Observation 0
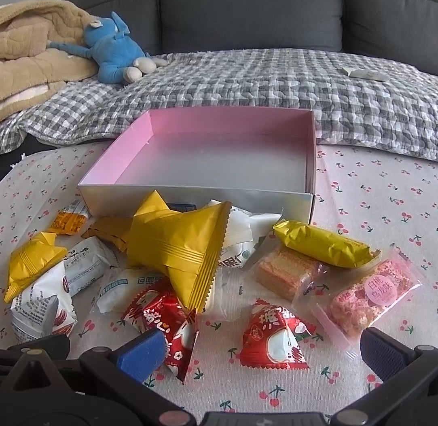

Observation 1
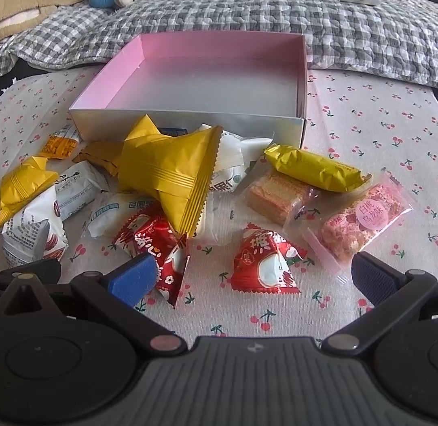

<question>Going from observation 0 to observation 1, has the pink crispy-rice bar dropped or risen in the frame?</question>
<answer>risen</answer>
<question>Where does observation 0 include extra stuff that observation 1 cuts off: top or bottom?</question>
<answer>top</answer>
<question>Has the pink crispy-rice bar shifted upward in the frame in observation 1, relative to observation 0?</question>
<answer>yes</answer>
